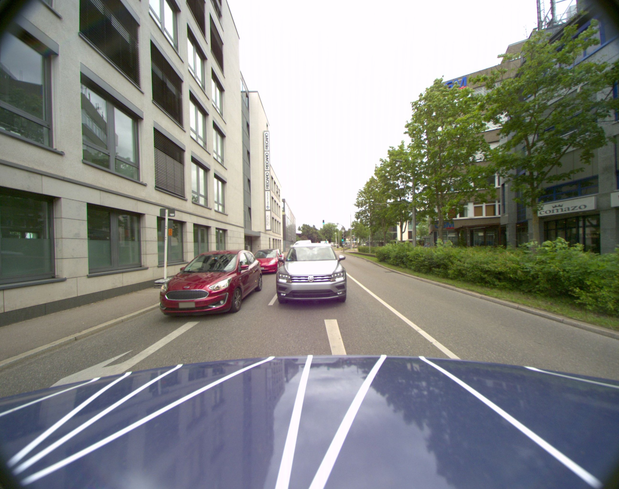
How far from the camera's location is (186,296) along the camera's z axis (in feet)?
14.7

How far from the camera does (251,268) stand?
23.0 ft

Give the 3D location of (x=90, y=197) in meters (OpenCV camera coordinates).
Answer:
(-6.16, -1.39, 6.08)

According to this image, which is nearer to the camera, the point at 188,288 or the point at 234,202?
the point at 188,288

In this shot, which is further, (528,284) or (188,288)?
(528,284)

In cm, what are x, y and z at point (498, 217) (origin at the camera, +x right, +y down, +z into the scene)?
(2126, -330, 2462)

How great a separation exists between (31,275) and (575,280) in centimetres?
1187

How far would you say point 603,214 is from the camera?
11407 millimetres

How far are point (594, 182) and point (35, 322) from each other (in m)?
23.3

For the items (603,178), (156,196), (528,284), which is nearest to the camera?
(528,284)

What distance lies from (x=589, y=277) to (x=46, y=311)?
11764 mm

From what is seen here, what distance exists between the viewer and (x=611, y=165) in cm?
1104

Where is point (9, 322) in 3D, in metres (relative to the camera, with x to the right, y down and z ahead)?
(-6.07, 1.52, 4.38)

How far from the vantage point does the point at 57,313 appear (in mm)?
5213

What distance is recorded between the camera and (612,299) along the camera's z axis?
4.06m

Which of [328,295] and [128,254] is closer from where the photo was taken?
[328,295]

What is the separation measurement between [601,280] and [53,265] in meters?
12.0

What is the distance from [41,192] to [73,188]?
727 millimetres

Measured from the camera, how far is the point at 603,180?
446 inches

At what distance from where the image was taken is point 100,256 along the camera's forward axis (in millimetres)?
6567

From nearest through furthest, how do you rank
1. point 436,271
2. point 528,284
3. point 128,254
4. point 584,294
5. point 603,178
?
point 584,294
point 528,284
point 128,254
point 436,271
point 603,178

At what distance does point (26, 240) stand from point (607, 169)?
2283 cm

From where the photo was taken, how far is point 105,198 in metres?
6.53
